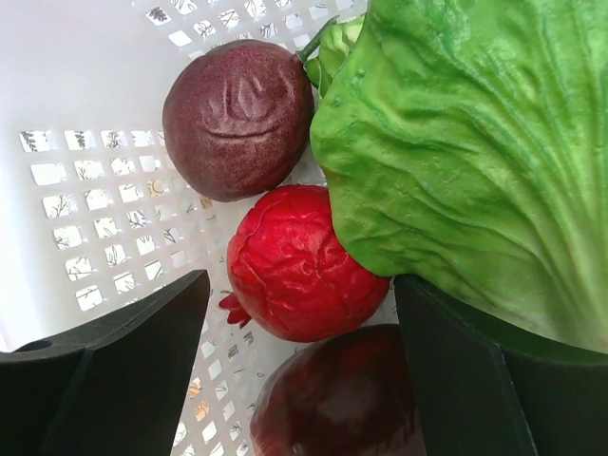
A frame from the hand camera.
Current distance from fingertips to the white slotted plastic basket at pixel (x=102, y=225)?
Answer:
7.5 centimetres
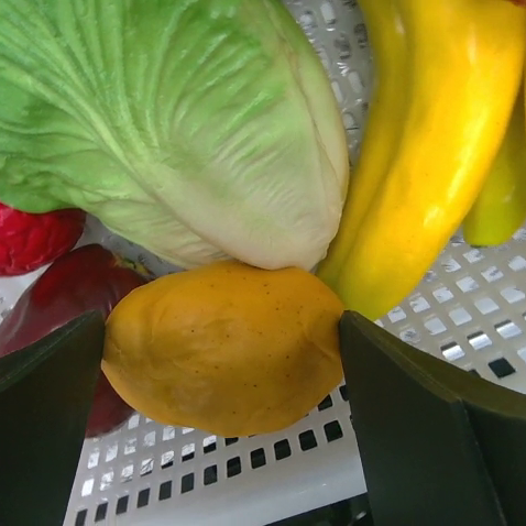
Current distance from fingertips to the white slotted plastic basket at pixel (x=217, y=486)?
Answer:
7.4 centimetres
